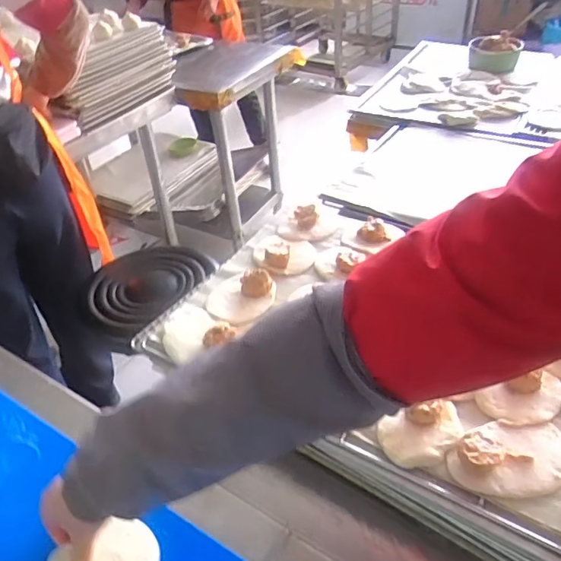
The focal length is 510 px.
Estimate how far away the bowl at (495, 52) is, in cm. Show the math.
Opposite edges: (468, 47), (523, 47)
True size ≈ 14.9 cm
Size in the image = 523 − 468 = 55 px
Depth = focal length × true size / size in the image = 510 × 14.9 / 55 = 138.2 cm
